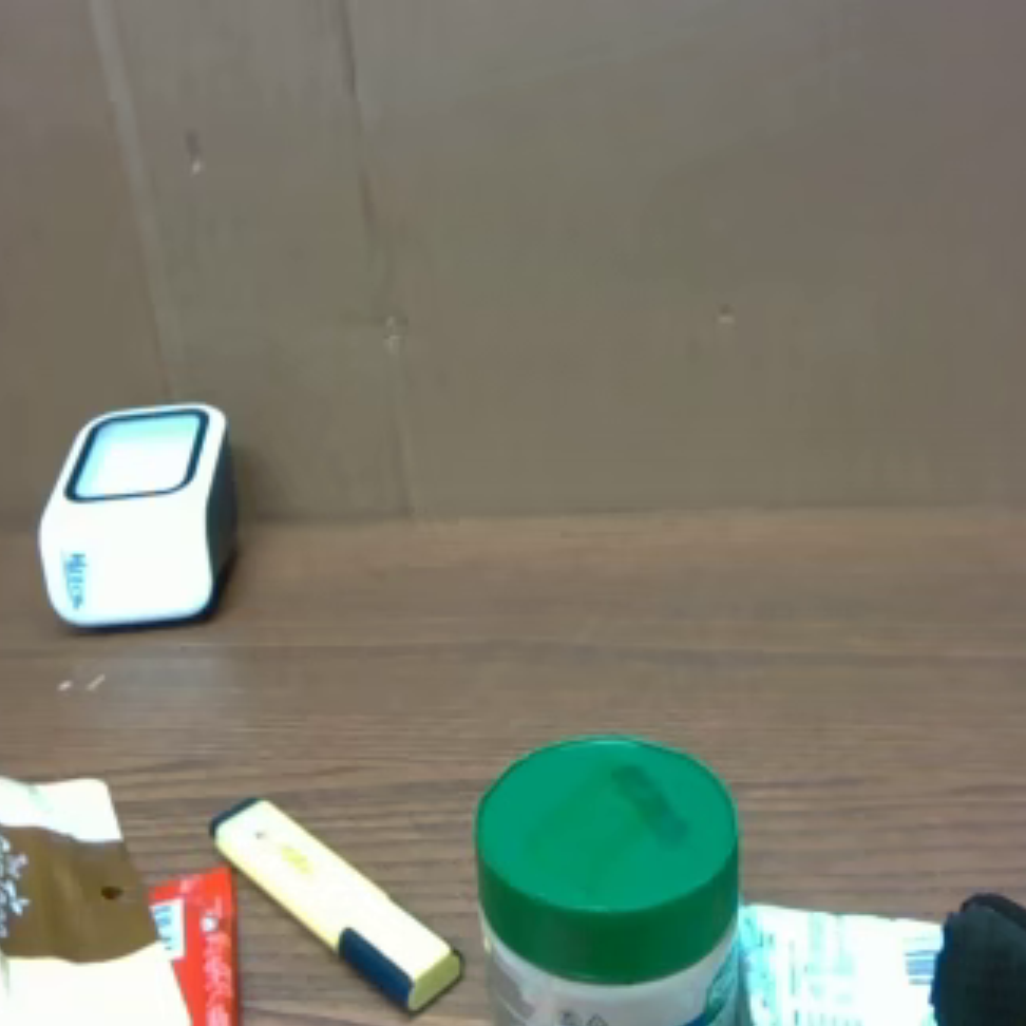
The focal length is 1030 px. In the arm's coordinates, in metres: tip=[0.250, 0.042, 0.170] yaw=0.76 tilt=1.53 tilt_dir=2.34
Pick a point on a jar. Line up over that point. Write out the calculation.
Jar: pixel (603, 824)
Going straight down, the gripper lands: below the image
Offset right in the image: about 0.026 m
Offset up in the image: about 0.127 m
Image right, in the arm's axes = (cos(yaw), sin(yaw)) = (cos(0.76), sin(0.76)) = (0.725, 0.689)
Image up, in the arm's axes = (-sin(yaw), cos(yaw)) = (-0.689, 0.725)
Move = offset right * image right + offset up * image up = 0.026 * (0.725, 0.689) + 0.127 * (-0.689, 0.725) = (-0.069, 0.110) m
New position = tip + move = (0.250, 0.042) + (-0.069, 0.110) = (0.181, 0.152) m
Distance to move = sqrt((-0.069)^2 + 0.110^2) = 0.130 m
Lined up before the move (within 0.02 m)? 0.130 >= 0.02, so no
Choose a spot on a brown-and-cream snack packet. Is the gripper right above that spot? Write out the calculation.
Brown-and-cream snack packet: pixel (20, 856)
Going straight down, the gripper lands: below the image
Offset right in the image: about -0.166 m
Offset up in the image: about 0.198 m
Image right, in the arm's axes = (cos(yaw), sin(yaw)) = (cos(0.76), sin(0.76)) = (0.725, 0.689)
Image up, in the arm's axes = (-sin(yaw), cos(yaw)) = (-0.689, 0.725)
Move = offset right * image right + offset up * image up = -0.166 * (0.725, 0.689) + 0.198 * (-0.689, 0.725) = (-0.257, 0.029) m
New position = tip + move = (0.250, 0.042) + (-0.257, 0.029) = (-0.007, 0.071) m
Distance to move = sqrt((-0.257)^2 + 0.029^2) = 0.259 m
Lined up (within 0.02 m)? 0.259 >= 0.02, so no
